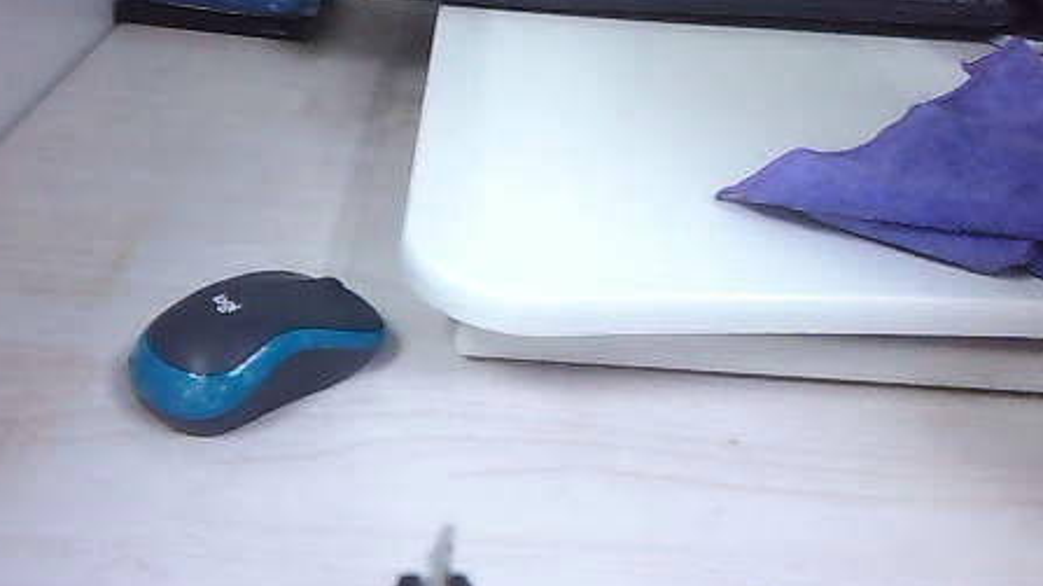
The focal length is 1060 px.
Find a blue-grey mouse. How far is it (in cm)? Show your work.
Pixel: (255, 342)
Endpoints: (138, 393), (356, 297)
Size in pixels = √((356 - 138)² + (393 - 297)²) = 238 px
Physical size ≈ 8.5 cm
Depth = focal length · physical size / size in pixels = 1060 · 8.5 / 238 = 37.9 cm
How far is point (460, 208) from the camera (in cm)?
42.6
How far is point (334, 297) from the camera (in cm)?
40.6
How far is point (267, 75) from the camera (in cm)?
66.5
